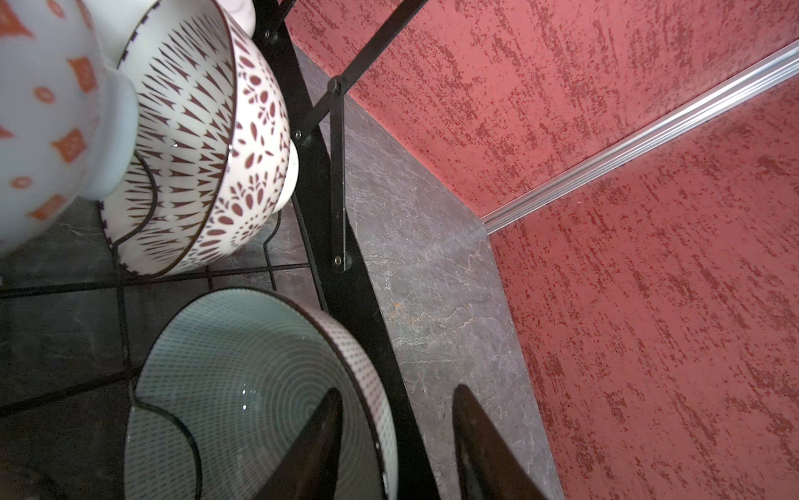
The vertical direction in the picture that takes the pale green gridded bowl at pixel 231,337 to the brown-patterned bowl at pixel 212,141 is up.
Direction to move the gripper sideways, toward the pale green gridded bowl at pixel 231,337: left.
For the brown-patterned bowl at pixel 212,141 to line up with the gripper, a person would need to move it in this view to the right.
